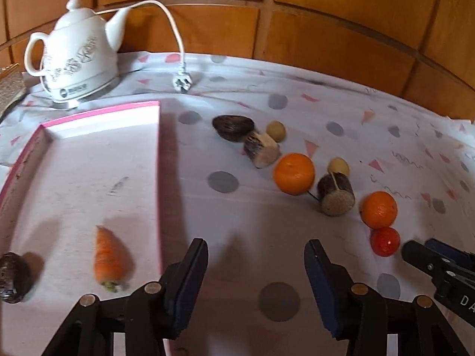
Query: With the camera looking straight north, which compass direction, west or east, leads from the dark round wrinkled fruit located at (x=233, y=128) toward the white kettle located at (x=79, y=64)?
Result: west
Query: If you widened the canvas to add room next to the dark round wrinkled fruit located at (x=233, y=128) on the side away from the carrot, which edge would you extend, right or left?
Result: right
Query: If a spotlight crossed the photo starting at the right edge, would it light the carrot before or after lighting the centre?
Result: after
